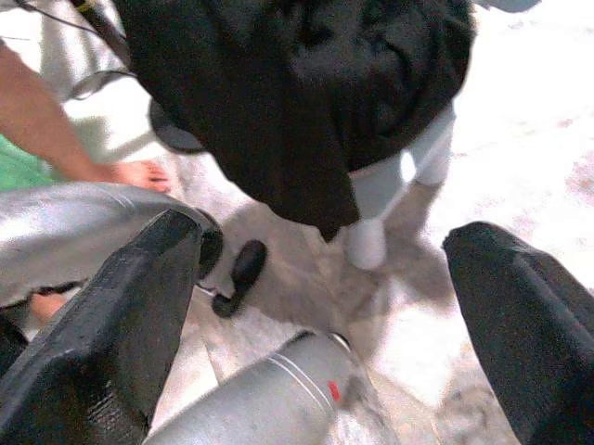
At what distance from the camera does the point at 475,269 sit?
0.086 metres

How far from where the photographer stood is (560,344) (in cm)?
6.0

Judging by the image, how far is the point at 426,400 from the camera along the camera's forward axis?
67.7 cm

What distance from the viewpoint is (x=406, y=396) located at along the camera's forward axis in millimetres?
686

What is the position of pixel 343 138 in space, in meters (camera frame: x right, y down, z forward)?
(0.043, -0.073, 0.326)

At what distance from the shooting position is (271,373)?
0.829 ft

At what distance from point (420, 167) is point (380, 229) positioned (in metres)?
0.121

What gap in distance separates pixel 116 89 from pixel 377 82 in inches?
37.17

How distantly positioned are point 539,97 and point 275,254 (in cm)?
66.7

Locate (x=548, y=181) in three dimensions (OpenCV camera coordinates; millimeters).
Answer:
(511, -84, 752)

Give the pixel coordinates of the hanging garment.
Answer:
(297, 93)

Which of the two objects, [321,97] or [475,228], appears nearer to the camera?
[475,228]

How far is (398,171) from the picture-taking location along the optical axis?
56.6cm

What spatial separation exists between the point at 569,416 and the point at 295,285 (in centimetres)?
72.9

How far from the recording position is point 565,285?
6.7cm

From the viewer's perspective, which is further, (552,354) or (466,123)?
(466,123)

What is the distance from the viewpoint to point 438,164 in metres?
0.722

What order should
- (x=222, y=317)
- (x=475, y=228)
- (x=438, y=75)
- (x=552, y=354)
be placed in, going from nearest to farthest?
(x=552, y=354) < (x=475, y=228) < (x=438, y=75) < (x=222, y=317)
